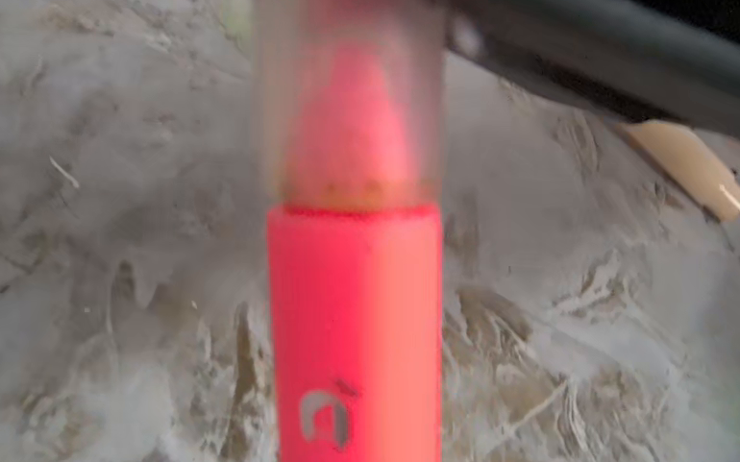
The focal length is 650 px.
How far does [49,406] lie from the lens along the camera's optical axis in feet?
0.704

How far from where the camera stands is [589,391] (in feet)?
1.078

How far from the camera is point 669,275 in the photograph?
0.430 meters

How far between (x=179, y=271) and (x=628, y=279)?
0.908 ft

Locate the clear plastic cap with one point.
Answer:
(342, 86)

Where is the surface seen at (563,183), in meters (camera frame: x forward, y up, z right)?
(0.440, 0.027, 0.131)

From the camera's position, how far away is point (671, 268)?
17.17 inches

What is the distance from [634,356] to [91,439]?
0.284 metres

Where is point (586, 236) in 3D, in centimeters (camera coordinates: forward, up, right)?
(41.3, -0.6, 13.8)

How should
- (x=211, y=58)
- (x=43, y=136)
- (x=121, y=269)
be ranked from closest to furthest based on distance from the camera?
(x=121, y=269) < (x=43, y=136) < (x=211, y=58)

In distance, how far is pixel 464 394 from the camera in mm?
292

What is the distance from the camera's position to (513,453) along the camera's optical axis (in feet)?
0.931

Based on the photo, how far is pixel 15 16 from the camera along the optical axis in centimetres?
31.9

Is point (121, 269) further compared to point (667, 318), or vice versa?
point (667, 318)

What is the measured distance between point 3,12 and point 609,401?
0.346 meters

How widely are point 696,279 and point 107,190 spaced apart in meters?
0.374

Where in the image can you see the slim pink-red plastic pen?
(357,432)

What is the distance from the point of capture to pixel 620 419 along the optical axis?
1.070 ft
